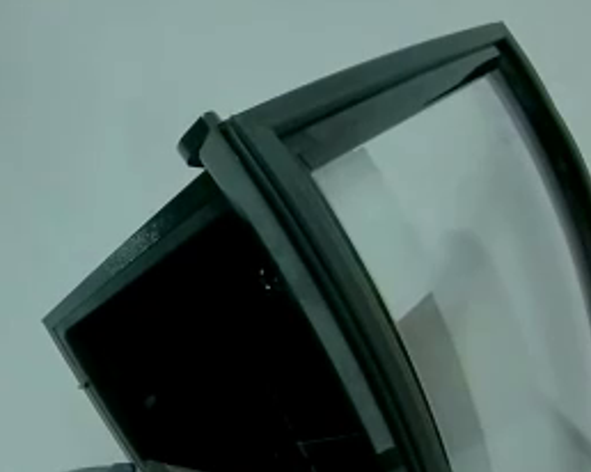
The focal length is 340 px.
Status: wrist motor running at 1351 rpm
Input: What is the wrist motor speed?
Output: 1351 rpm
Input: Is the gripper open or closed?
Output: Can't tell; no gripper clearly visible
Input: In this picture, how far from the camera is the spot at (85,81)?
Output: Roughly 66.9 centimetres.
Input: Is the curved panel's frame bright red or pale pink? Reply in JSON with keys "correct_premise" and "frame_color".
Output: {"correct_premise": false, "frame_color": "dark grey-green"}
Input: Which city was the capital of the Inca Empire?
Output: Cusco
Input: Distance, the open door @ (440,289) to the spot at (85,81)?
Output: Roughly 82.7 centimetres.
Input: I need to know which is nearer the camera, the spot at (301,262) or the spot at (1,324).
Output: The spot at (301,262).
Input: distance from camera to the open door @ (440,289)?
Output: Roughly 60.2 centimetres.
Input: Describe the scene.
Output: A dark, box-like object with a black interior sits tilted against a plain grey-green background. Beside it is a curved, dark-framed panel with a pale, glossy, see-through or reflective surface, which looks like an open door.
